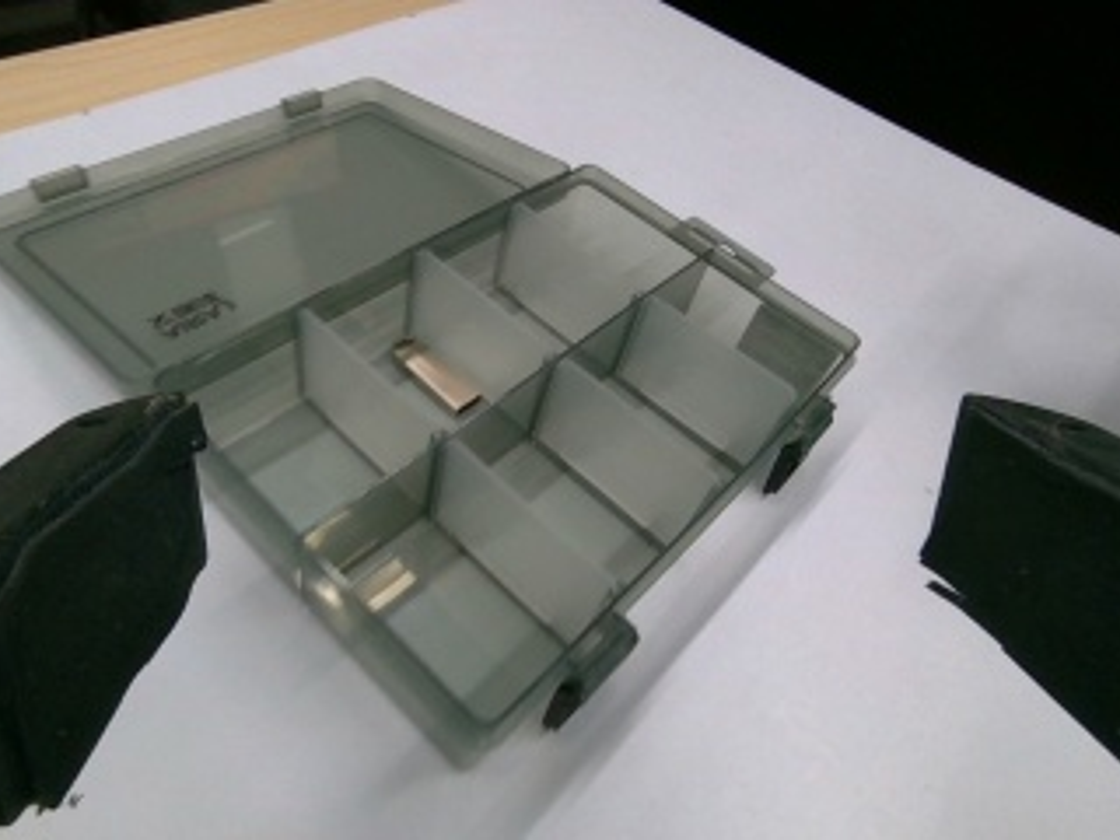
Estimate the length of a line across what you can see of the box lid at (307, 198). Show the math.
Actual size ≈ 19.6 cm
Edges: (46, 300), (487, 129)
Size in the image = √((487 - 46)² + (300 - 129)²) = 473 px
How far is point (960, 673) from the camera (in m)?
0.24
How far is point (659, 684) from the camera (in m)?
0.22
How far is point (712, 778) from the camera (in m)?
0.20
